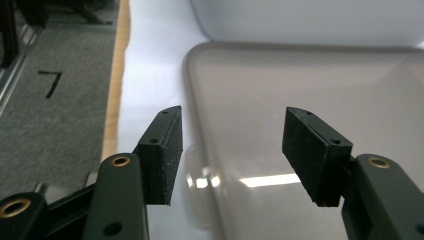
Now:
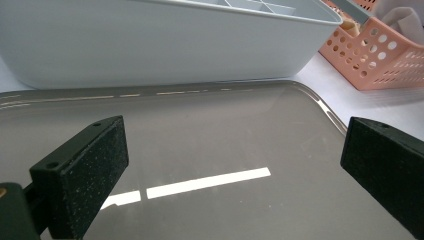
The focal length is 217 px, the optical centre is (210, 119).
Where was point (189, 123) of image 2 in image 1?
[331, 76]
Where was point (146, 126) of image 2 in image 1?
[299, 74]
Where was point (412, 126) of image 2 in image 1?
out of view
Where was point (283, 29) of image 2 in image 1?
out of view
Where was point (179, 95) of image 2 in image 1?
[319, 54]
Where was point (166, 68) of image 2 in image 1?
[314, 29]
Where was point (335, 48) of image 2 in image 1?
out of view
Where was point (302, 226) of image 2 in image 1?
out of view
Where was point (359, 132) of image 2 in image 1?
on the gripper
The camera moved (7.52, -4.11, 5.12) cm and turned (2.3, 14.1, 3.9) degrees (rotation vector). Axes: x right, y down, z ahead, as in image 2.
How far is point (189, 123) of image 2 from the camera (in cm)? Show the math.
In image 1: (331, 76)
Lens distortion: small
Without the rotation = (331, 76) rotated by (-2.3, -14.1, -3.9) degrees = (265, 83)
Shift in x = 265 − 189 = 76 px
Pixels from centre = 265 − 210 = 55 px
Depth = (focal length × move right − pixels from centre × move ahead) / shift = (217 × 7.52 − 55 × 5.12) / 76 = (1631.84 − 281.6) / 76 = 1350.24 / 76 = 17.8 cm
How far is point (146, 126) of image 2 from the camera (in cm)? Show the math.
In image 1: (299, 74)
Lens distortion: small
Without the rotation = (299, 74) rotated by (-2.3, -14.1, -3.9) degrees = (238, 82)
Shift in x = 238 − 146 = 92 px
Pixels from centre = 238 − 210 = 28 px
Depth = (focal length × move right − pixels from centre × move ahead) / shift = (217 × 7.52 − 28 × 5.12) / 92 = (1631.84 − 143.36) / 92 = 1488.48 / 92 = 16.2 cm
